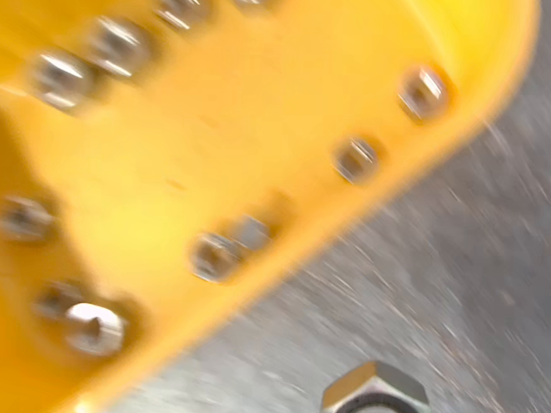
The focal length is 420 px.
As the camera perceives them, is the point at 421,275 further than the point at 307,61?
No

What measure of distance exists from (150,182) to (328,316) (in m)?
0.100

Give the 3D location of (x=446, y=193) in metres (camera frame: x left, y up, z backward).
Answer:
(-0.077, 0.006, -0.179)

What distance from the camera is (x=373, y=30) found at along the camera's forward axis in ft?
0.650

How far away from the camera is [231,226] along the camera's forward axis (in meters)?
0.200

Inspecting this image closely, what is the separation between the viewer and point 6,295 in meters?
0.211

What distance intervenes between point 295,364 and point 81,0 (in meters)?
0.186

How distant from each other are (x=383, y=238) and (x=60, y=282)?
0.468ft

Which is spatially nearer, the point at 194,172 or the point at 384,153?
the point at 384,153

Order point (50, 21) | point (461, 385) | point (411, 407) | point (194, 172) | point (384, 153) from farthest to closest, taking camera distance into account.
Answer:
point (50, 21) > point (194, 172) > point (384, 153) > point (461, 385) > point (411, 407)

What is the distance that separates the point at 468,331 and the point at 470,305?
0.034 ft

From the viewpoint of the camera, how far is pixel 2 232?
221mm

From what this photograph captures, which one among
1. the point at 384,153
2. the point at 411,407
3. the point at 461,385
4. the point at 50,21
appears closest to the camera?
the point at 411,407

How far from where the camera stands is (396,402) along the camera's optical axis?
0.087 m

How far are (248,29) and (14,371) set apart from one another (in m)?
0.165

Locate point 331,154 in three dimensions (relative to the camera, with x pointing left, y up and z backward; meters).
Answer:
(-0.026, 0.022, -0.193)

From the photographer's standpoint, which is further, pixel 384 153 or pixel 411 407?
pixel 384 153

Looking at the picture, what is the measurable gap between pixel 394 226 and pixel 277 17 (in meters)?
0.110

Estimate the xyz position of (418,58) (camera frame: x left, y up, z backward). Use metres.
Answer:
(-0.067, 0.065, -0.190)

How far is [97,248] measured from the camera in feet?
0.702

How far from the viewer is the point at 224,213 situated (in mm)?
202

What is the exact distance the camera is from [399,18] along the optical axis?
196mm

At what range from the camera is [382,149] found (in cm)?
18.7
